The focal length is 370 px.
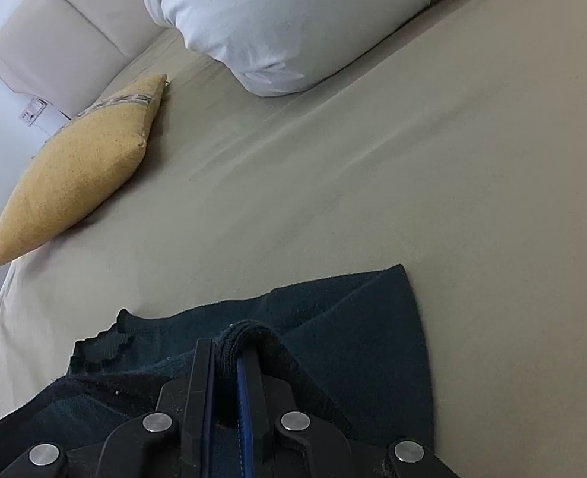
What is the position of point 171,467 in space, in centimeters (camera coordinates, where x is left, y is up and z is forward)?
(2.4, -4.8, 6.3)

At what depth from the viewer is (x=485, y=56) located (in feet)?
0.811

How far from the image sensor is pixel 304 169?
307 mm

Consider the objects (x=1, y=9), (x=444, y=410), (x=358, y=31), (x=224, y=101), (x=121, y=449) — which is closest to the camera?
(x=121, y=449)

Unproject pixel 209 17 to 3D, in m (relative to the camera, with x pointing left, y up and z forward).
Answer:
(0.071, 0.215, 0.303)

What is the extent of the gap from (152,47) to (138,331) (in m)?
1.264

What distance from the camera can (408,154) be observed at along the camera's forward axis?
25.3 cm

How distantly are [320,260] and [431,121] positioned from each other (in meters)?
0.133

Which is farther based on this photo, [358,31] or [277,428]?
[358,31]

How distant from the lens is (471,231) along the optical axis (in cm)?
19.9

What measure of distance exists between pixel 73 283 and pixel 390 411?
441mm

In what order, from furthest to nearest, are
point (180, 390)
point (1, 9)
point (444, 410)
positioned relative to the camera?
1. point (1, 9)
2. point (444, 410)
3. point (180, 390)

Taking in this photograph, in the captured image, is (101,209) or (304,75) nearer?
(304,75)

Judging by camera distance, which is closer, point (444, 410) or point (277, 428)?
point (277, 428)

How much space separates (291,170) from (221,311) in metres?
0.132

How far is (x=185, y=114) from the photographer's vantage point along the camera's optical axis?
1.842 feet

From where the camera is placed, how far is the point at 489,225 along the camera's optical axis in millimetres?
194

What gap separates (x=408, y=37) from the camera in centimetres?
31.7

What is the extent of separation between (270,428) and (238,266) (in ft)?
0.705

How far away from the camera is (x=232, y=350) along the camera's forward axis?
111 mm

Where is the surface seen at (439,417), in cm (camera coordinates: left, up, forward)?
(-7.7, -8.6, 15.9)

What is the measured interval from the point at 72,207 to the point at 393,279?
0.521 m

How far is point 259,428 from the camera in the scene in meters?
0.075
